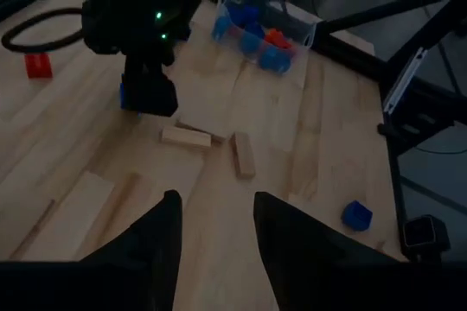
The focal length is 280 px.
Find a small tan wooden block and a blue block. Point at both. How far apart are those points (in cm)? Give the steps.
Small tan wooden block: pixel (243, 156), depth ≈ 42.1 cm
Blue block: pixel (357, 214), depth ≈ 41.1 cm
Difference across the image ≈ 18.9 cm
Depth difference = 42.1 - 41.1 = 1.0 cm
Distance = √(difference across the image² + depth difference²) = √(18.9² + 1.0²) = 18.9 cm
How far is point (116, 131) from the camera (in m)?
0.396
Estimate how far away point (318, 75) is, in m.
0.631
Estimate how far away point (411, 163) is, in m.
1.975
